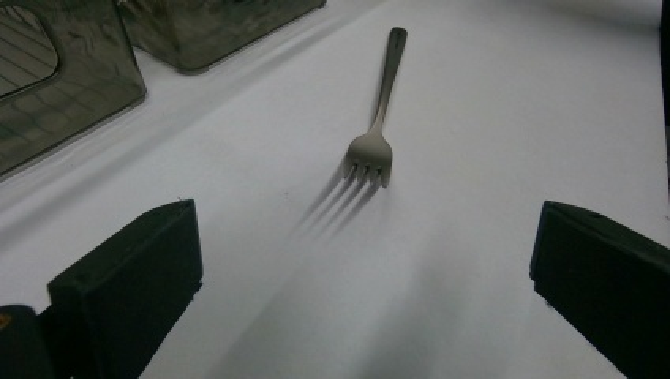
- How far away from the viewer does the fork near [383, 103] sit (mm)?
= 208
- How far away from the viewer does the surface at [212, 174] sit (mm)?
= 160
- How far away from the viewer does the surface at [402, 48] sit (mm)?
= 250
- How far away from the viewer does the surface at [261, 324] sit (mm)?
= 121
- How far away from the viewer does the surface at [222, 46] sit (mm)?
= 210
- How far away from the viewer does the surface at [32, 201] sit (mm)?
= 140
